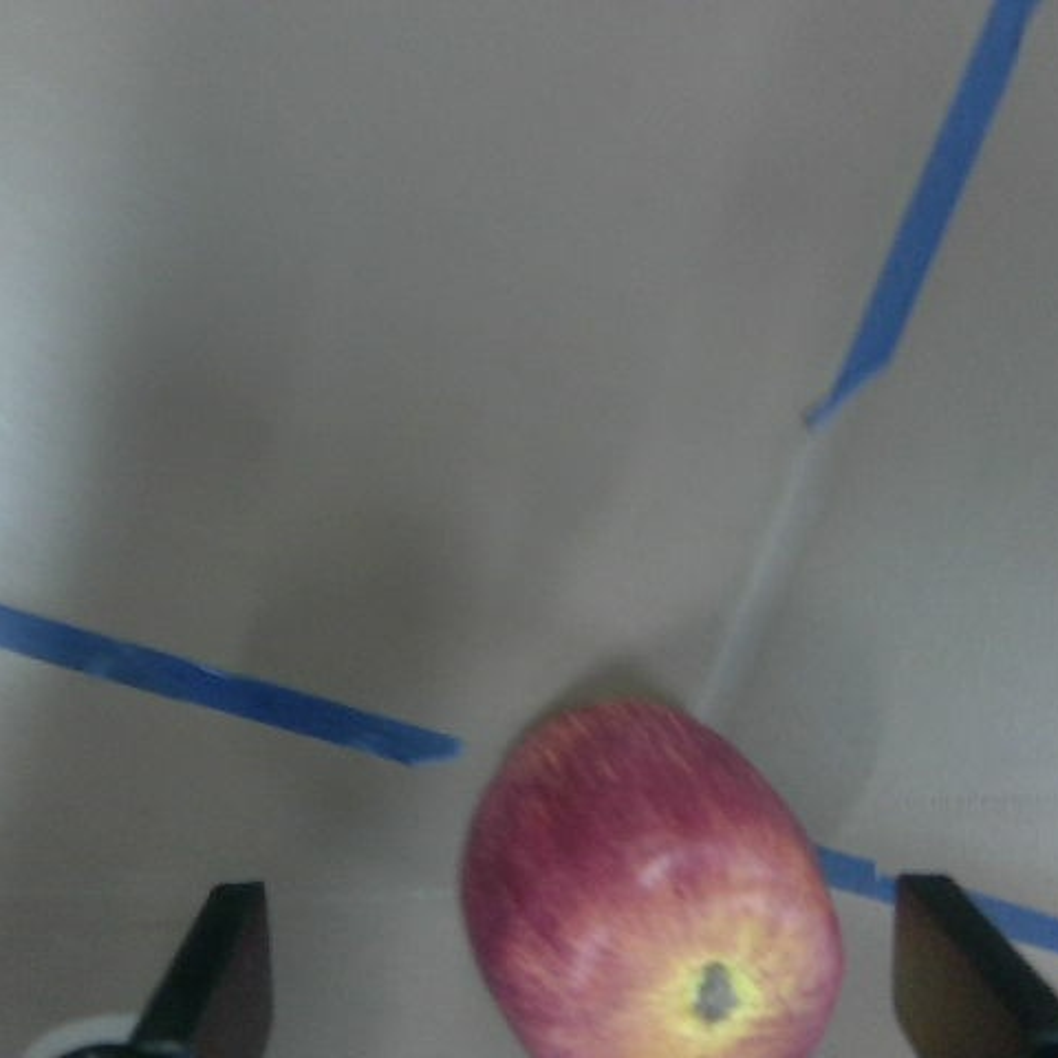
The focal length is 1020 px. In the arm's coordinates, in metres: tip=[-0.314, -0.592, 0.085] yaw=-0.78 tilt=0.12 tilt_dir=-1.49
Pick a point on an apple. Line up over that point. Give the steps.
Apple: at (651, 880)
Where the gripper would land: (523, 728)
Gap right in the image ≈ 0.020 m
Gap up in the image ≈ -0.014 m
Image right, in the arm's axes = (cos(yaw), sin(yaw)) = (cos(-0.78), sin(-0.78)) = (0.711, -0.703)
Image up, in the arm's axes = (-sin(yaw), cos(yaw)) = (0.703, 0.711)
Move = gap right · image right + gap up · image up = 0.020 · (0.711, -0.703) + (-0.014) · (0.703, 0.711) = (0.004, -0.024) m
New position = tip + move = (-0.314, -0.592) + (0.004, -0.024) = (-0.310, -0.616) m
Distance to move = √(0.004² + (-0.024)²) = 0.024 m
Lined up before the move (within 0.02 m)? 0.024 ≥ 0.02, so no
